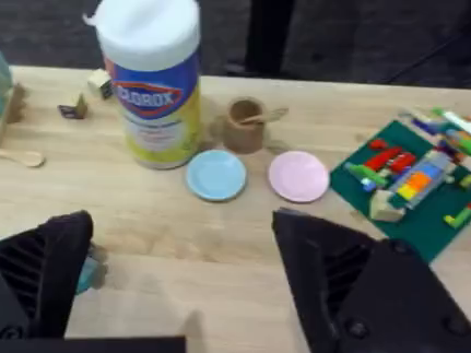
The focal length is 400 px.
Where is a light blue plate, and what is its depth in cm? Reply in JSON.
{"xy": [216, 175], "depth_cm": 54.3}
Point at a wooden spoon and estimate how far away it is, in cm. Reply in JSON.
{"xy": [27, 157], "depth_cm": 58.1}
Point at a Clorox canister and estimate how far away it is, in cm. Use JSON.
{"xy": [146, 27], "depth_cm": 39.4}
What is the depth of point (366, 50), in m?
1.893
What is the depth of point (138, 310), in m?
0.470
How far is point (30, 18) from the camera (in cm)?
213.2
